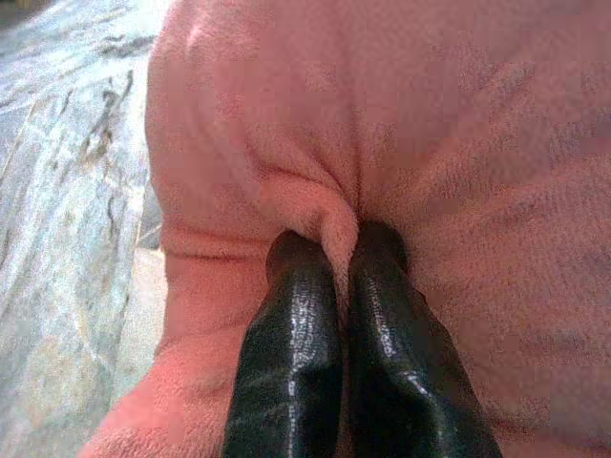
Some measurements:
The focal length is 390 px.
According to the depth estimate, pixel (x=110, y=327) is 0.518 m from the camera.
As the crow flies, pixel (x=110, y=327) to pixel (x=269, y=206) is 0.519 m.
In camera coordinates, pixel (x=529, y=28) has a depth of 0.067 m.
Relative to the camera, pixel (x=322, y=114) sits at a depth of 0.083 m.
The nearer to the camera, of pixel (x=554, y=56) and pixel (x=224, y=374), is pixel (x=554, y=56).
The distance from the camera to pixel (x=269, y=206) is 0.089 m.
